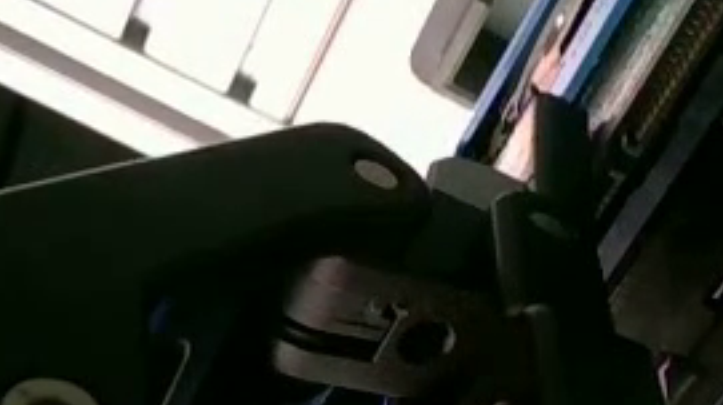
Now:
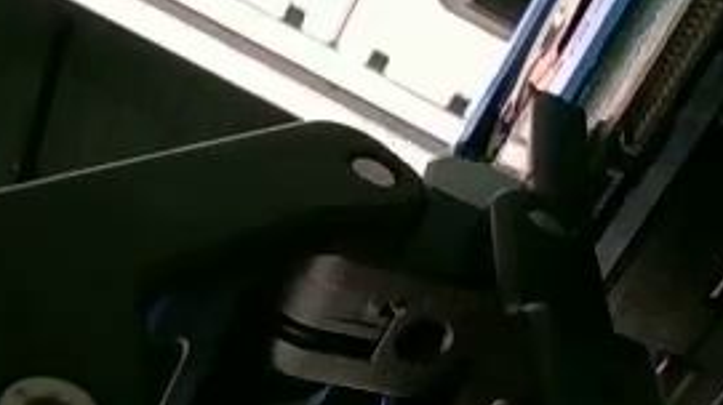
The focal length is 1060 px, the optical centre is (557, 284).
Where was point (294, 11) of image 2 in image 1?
[242, 83]
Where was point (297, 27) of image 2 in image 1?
[244, 103]
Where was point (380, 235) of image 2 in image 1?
on the gripper
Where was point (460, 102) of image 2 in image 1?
hidden
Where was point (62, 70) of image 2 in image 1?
hidden
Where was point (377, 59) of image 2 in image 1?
hidden
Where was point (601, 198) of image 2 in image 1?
moved
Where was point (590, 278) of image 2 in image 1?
on the gripper
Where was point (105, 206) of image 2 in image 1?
on the gripper
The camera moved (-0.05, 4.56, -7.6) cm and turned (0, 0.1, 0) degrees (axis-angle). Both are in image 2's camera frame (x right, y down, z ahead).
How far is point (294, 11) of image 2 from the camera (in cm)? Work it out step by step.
In image 1: (242, 83)
Lens distortion: small
With the camera's turn undone = (242, 83) rotated by (0, -0.1, 0) degrees = (240, 83)
Disparity in y = 83 − 11 = 72 px
Pixels from centre = 83 − 284 = -201 px
Depth = (focal length × move down − pixels from centre × move ahead) / disparity = (1060 × 4.56 − (-201) × (-7.6)) / 72 = (4833.6 − 1527.6) / 72 = 3306 / 72 = 45.9 cm
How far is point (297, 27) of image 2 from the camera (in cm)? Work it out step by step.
In image 1: (244, 103)
Lens distortion: small
With the camera's turn undone = (244, 103) rotated by (0, -0.1, 0) degrees = (242, 103)
Disparity in y = 103 − 27 = 76 px
Pixels from centre = 103 − 284 = -181 px
Depth = (focal length × move down − pixels from centre × move ahead) / disparity = (1060 × 4.56 − (-181) × (-7.6)) / 76 = (4833.6 − 1375.6) / 76 = 3458 / 76 = 45.5 cm
